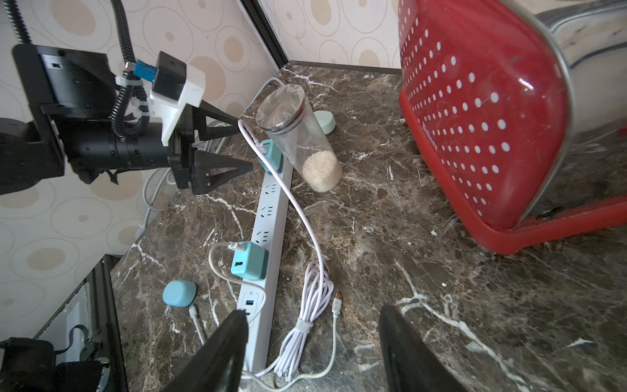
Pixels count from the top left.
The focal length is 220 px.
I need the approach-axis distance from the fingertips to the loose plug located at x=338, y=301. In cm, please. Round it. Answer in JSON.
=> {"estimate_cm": 13}
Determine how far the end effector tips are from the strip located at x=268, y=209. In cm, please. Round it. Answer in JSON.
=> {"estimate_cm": 29}
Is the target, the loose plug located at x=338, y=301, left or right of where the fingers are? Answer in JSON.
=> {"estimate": "right"}
